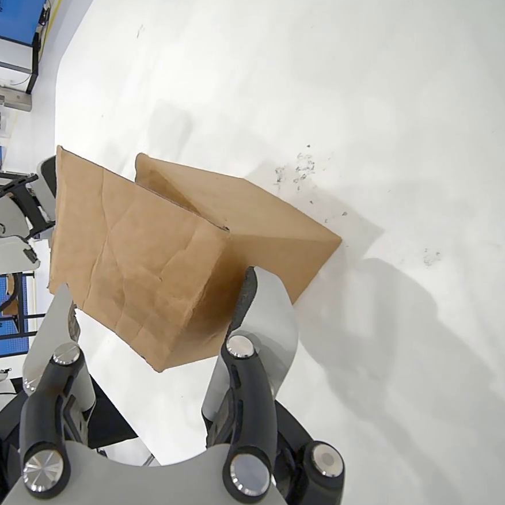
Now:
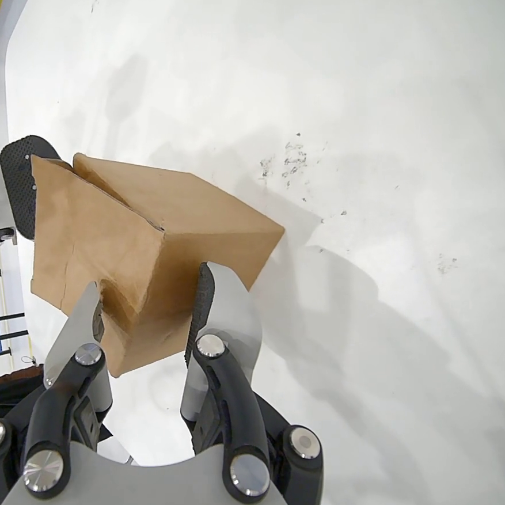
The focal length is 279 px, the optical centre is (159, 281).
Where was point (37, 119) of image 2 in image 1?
[81, 133]
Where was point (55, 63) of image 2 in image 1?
[102, 81]
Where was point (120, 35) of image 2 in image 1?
[160, 59]
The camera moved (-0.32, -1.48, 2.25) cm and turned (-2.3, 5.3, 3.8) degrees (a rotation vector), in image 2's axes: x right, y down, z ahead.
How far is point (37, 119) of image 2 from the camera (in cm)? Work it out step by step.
Match in image 1: (81, 133)
Lens distortion: small
Corrected for the turn = (81, 133) rotated by (2.3, -5.3, -3.8) degrees = (39, 120)
Disparity in x = 39 − 37 = 2 px, too small to triangulate
Depth by eye ≈ 40.3 cm
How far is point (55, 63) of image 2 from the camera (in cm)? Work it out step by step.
Match in image 1: (102, 81)
Lens distortion: too large to triangulate
Depth by eye ≈ 32.8 cm
